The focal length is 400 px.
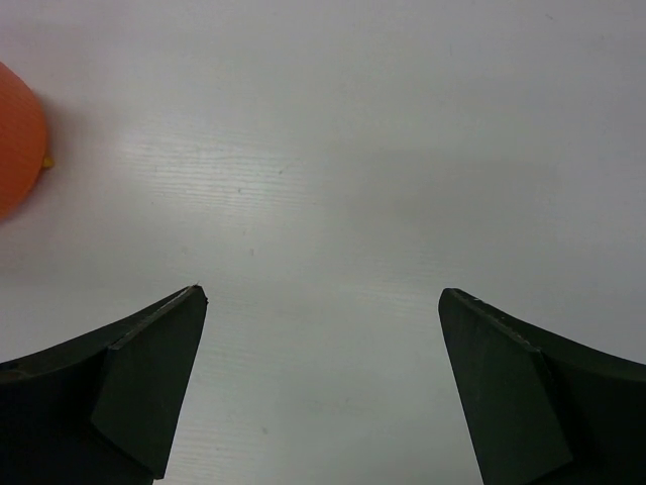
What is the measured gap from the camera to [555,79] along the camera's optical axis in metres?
0.324

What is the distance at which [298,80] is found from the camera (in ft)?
1.076

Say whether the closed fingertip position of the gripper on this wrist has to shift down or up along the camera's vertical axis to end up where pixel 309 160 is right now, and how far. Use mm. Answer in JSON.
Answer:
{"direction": "up", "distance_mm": 85}

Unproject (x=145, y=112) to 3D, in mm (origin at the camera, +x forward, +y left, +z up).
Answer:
(326, 144, 106)

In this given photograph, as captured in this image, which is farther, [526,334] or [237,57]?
[237,57]

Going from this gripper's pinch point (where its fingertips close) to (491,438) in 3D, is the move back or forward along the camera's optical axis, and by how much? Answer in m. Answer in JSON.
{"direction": "back", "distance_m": 0.045}

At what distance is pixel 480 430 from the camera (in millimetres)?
110

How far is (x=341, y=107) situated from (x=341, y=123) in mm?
14

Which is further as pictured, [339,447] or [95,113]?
[95,113]

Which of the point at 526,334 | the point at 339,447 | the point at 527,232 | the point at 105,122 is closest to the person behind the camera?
the point at 526,334

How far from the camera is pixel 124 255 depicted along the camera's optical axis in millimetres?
309

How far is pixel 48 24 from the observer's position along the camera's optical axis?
340 mm

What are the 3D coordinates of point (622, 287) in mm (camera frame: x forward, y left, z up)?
(298, -229, -35)

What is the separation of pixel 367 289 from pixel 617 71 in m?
0.274

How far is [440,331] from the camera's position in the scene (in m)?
0.296

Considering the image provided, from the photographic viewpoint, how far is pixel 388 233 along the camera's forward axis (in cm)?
30.7

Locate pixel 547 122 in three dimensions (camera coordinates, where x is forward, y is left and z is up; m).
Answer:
(0.319, -0.185, 0.095)

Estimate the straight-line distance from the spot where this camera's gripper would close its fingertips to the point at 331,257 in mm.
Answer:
157

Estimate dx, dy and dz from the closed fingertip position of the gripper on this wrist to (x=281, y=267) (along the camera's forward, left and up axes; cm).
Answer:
(15.6, 2.9, 0.1)

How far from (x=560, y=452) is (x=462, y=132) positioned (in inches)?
11.22

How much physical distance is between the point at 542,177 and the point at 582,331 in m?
0.121

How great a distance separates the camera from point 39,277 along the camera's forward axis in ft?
1.009

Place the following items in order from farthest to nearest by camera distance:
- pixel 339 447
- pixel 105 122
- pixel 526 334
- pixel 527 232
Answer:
pixel 105 122 → pixel 527 232 → pixel 339 447 → pixel 526 334

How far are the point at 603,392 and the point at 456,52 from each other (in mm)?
331

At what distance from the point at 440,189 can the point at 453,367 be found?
20.3 centimetres

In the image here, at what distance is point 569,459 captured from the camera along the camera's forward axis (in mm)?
71

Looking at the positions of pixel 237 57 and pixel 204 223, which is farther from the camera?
pixel 237 57
